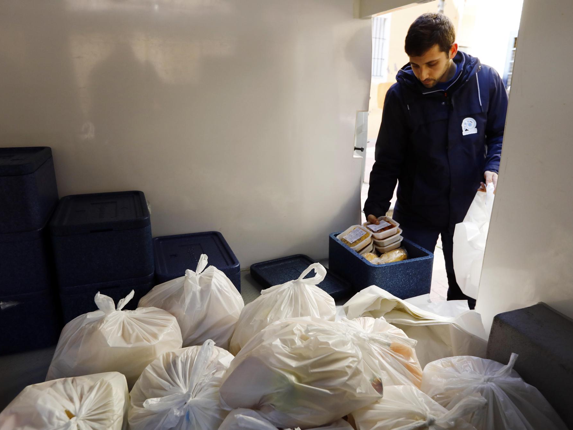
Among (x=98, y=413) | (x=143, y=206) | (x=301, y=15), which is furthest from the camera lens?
(x=301, y=15)

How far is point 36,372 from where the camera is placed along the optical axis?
1.31 metres

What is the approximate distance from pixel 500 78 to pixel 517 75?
971mm

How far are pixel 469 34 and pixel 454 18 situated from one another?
34cm

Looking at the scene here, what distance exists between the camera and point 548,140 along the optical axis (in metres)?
0.94

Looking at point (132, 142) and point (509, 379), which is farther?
point (132, 142)

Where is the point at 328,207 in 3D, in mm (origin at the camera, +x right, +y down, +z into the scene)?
(226, -39, 2219)

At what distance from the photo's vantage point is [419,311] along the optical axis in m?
1.23

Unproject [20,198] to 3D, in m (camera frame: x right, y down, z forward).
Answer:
(-0.82, -0.05, 1.25)

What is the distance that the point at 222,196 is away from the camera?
6.49 feet

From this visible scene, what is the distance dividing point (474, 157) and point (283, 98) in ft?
3.01

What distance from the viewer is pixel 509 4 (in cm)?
593

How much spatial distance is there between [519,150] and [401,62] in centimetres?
623

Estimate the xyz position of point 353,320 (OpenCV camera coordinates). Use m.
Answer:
(0.17, 0.28, 1.07)

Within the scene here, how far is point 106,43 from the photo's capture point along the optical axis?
1.63 m

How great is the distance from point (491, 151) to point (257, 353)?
4.96 ft

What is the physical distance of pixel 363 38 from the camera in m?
2.06

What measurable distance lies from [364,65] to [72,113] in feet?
4.56

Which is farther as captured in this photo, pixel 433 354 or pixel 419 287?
pixel 419 287

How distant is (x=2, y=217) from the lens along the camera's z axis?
124 centimetres

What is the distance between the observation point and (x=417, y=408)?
31.0 inches

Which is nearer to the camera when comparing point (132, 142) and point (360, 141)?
point (132, 142)

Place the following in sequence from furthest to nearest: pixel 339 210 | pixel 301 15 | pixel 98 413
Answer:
pixel 339 210, pixel 301 15, pixel 98 413
